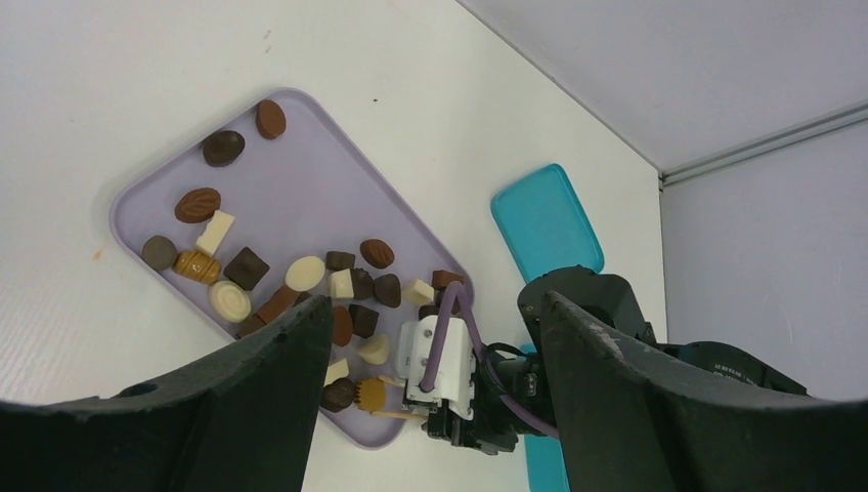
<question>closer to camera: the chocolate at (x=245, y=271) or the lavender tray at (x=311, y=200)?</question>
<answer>chocolate</answer>
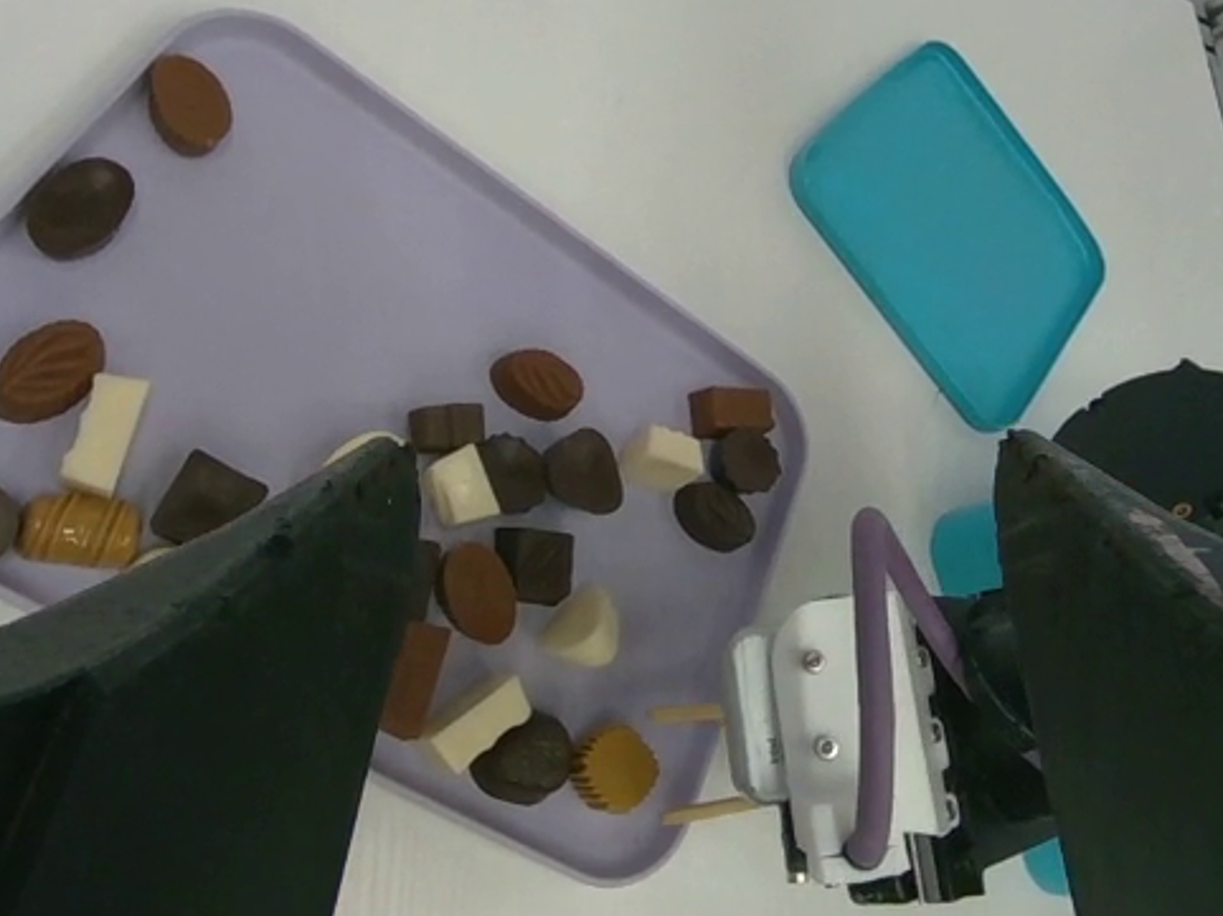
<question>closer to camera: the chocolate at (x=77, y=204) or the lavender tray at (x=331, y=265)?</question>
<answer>chocolate</answer>
